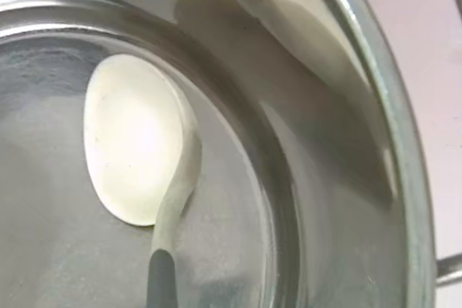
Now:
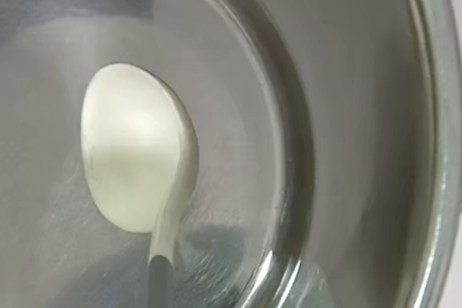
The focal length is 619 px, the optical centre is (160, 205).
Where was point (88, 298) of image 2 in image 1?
out of view
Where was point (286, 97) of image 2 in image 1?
[268, 170]
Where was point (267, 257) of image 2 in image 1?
out of view
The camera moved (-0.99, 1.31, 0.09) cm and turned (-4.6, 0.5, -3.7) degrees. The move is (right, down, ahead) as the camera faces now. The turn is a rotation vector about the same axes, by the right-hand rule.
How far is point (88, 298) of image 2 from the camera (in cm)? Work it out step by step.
Same point in image 1: out of view, so can't triangulate
Depth ≈ 32.9 cm
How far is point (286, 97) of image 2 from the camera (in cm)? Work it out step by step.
Same point in image 1: (268, 170)
Lens distortion: small, but non-square pixels can throw off triangulation
Depth ≈ 32.1 cm
